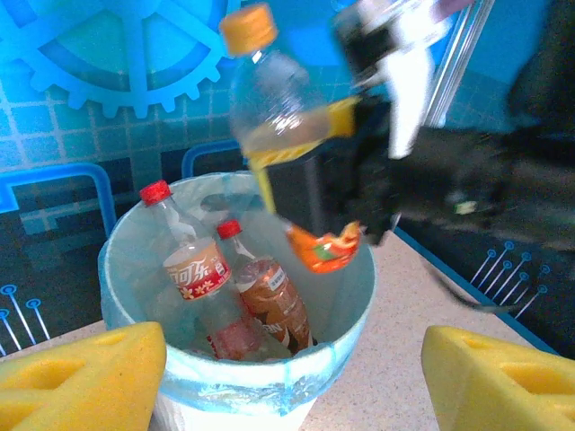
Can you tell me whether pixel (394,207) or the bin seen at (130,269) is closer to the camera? Pixel (394,207)
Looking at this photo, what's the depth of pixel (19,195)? 40.4 centimetres
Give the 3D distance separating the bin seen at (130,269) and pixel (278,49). 35.2 centimetres
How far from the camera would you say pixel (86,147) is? 41.8 centimetres
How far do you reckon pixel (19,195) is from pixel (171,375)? 30.5 centimetres
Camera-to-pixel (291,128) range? 20.6 centimetres
